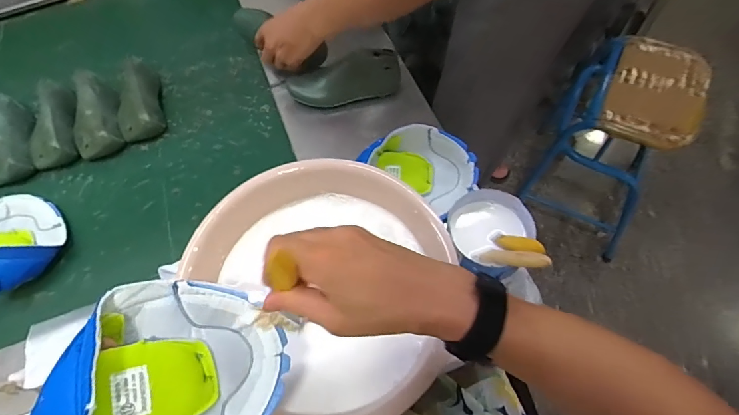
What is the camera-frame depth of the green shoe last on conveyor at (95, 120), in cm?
76.3
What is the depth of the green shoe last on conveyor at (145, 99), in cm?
77.1
